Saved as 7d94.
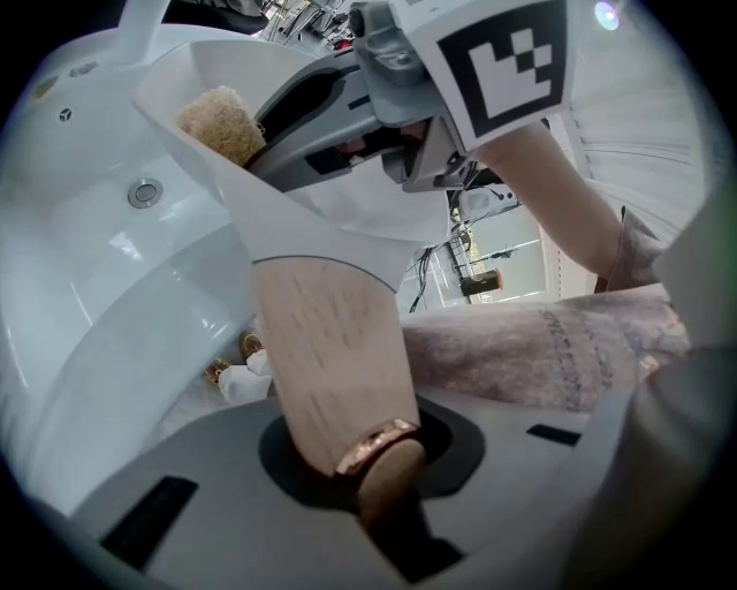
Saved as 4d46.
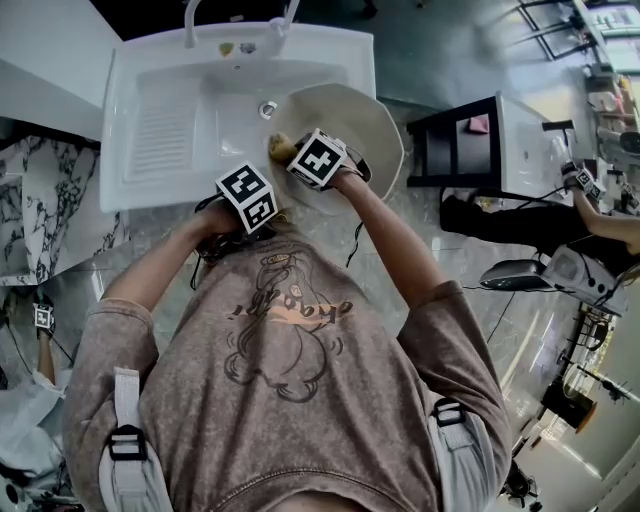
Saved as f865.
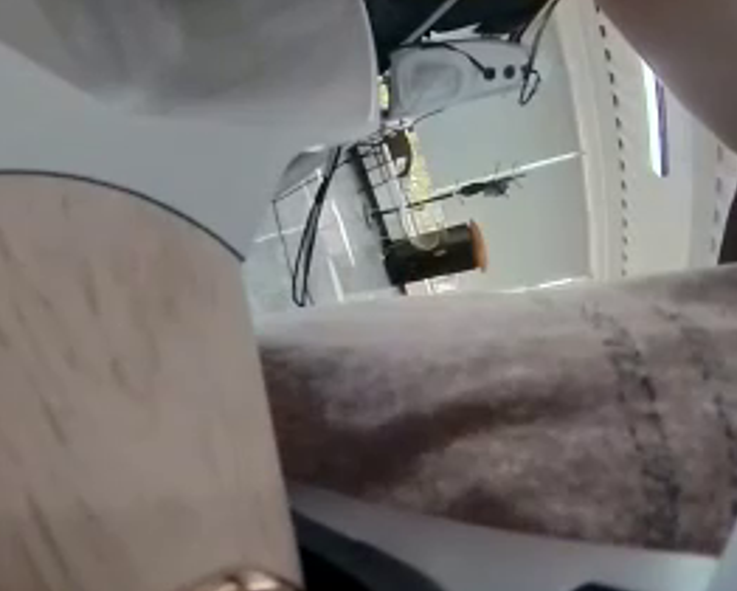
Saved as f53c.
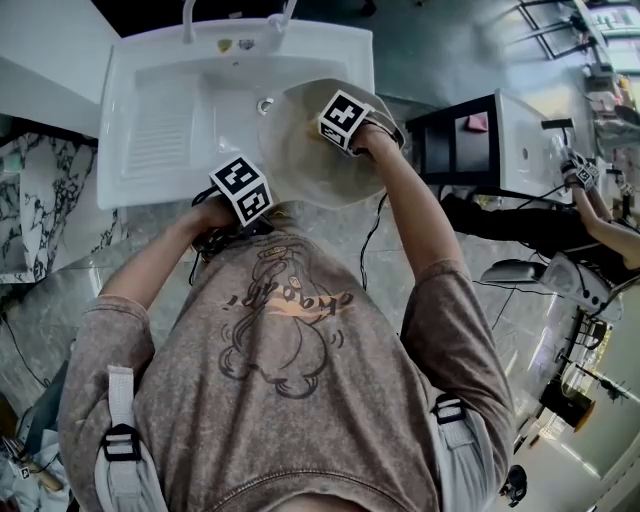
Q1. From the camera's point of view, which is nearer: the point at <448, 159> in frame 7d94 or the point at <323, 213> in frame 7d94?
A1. the point at <448, 159> in frame 7d94

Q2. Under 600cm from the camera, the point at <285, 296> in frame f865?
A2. yes

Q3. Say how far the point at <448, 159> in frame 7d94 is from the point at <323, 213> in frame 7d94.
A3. 14.6cm

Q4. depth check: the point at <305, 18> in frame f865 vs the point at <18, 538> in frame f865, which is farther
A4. the point at <305, 18> in frame f865

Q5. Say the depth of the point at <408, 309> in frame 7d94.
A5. 213.9cm

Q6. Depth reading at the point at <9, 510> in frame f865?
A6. 3.7cm

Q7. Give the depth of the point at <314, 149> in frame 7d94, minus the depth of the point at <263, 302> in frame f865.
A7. -224.4cm

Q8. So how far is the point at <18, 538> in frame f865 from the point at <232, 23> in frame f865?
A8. 22.4cm

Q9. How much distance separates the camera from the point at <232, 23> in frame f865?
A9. 18.2cm

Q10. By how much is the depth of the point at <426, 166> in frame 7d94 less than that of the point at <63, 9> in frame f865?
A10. 5.2cm

